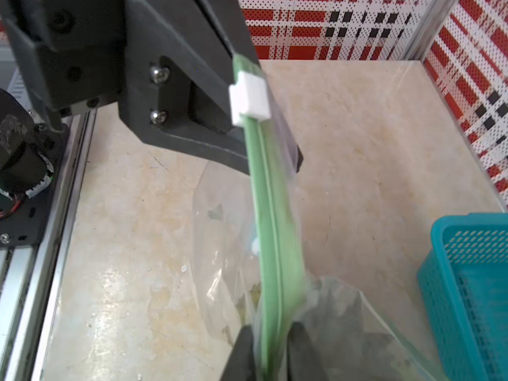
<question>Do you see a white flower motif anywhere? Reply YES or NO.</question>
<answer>NO</answer>
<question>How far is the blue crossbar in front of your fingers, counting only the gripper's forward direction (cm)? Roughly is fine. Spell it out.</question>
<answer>Not found</answer>
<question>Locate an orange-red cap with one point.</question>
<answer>Orange-red cap not found</answer>
<question>Where in the image can you see a little white slider?</question>
<answer>(248,97)</answer>
